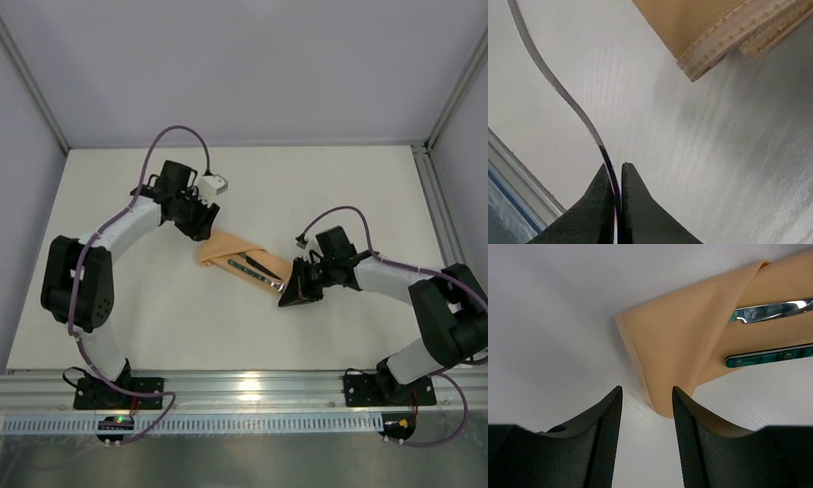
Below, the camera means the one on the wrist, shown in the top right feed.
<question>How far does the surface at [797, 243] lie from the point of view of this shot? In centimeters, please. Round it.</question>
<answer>15 centimeters</answer>
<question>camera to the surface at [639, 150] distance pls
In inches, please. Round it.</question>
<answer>8 inches</answer>
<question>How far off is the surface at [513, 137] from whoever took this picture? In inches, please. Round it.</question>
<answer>12 inches</answer>
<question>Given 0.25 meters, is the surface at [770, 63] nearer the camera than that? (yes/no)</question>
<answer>yes</answer>
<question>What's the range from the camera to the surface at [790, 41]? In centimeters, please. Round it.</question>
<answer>12 centimeters</answer>
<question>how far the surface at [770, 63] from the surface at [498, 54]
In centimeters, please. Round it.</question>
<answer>19 centimeters</answer>
